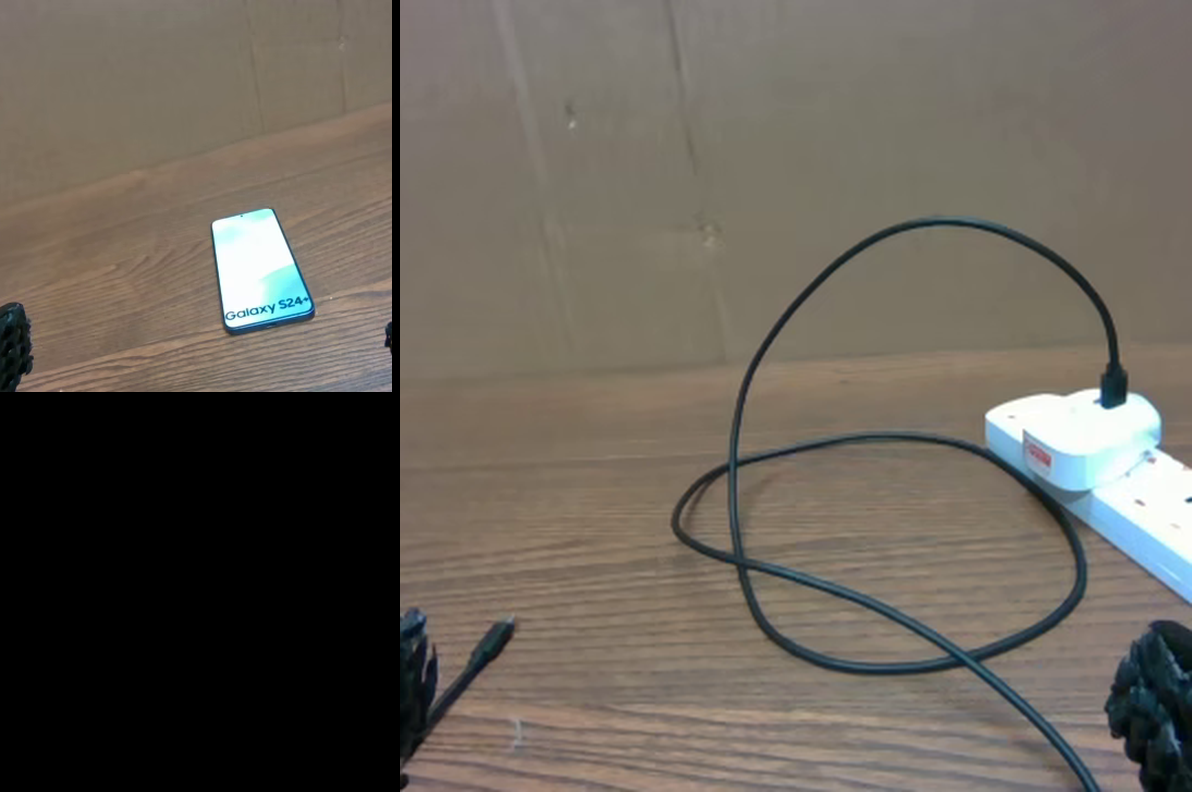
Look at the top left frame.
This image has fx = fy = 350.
What's the camera's distance to the brown cardboard wall seen at (123, 76)?
Answer:
56.6 cm.
What is the distance between point (375, 31) and the brown cardboard wall seen at (123, 76), measured point to point?
Answer:
41.6 cm.
Let me know whether point (267, 140) is farther from the camera than 30 cm.
Answer:
Yes.
